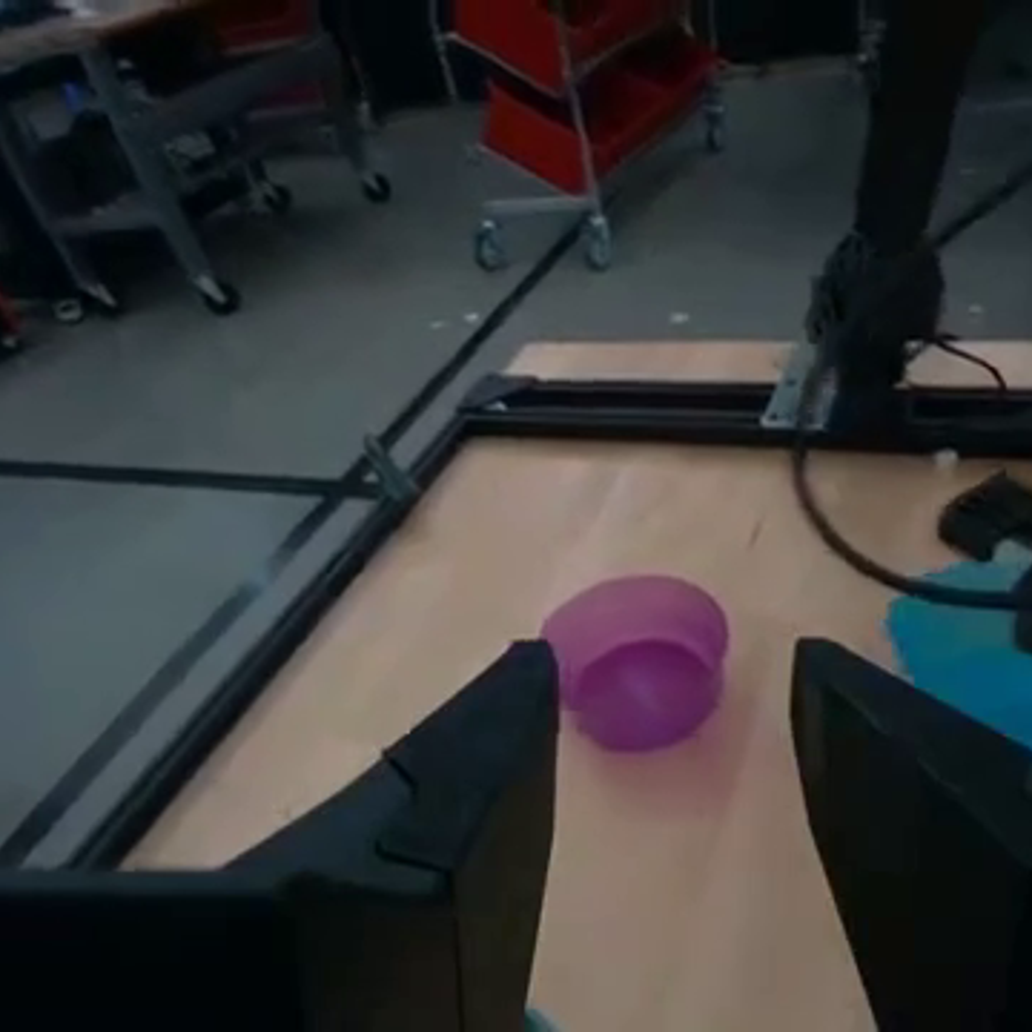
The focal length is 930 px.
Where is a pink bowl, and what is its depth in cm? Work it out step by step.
Position in the image: (634, 634)
Opposite edges: (620, 580), (668, 745)
Size in pixels = √((668 - 620)² + (745 - 580)²) = 172 px
Actual size ≈ 11.0 cm
Distance = focal length × actual size / size in pixels = 930 × 11.0 / 172 = 59.5 cm
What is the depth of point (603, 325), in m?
2.780
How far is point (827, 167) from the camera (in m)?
3.494
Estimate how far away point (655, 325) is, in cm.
271.6
